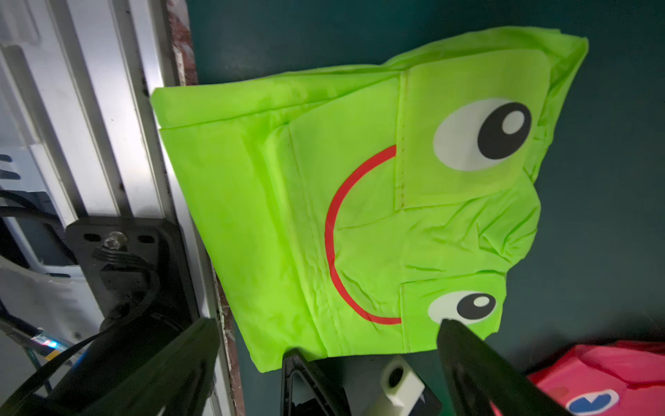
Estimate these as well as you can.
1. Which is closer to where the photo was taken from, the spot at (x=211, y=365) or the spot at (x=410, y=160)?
The nearer one is the spot at (x=211, y=365).
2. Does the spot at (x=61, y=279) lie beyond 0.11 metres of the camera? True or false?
True.
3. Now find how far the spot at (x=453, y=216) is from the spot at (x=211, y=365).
About 0.152 metres apart.
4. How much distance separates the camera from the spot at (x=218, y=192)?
Roughly 0.146 metres from the viewpoint.
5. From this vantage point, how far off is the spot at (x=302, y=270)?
I'd estimate 0.168 metres.
